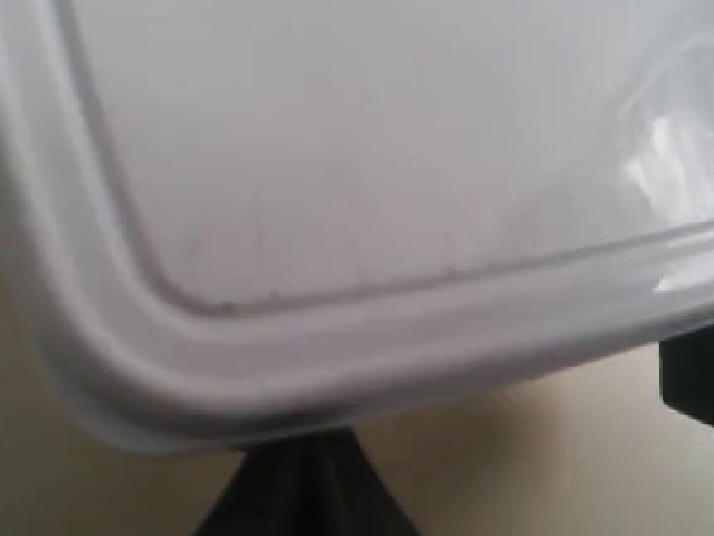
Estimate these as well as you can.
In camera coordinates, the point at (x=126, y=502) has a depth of 0.153 meters.
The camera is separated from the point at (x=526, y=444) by 0.194 meters.
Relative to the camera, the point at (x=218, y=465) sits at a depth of 0.162 meters.
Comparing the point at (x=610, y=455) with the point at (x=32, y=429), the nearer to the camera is the point at (x=32, y=429).
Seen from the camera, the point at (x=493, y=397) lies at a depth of 0.193 meters.
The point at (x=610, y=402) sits 0.207 meters from the camera.
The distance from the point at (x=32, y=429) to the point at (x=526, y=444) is 0.110 meters.
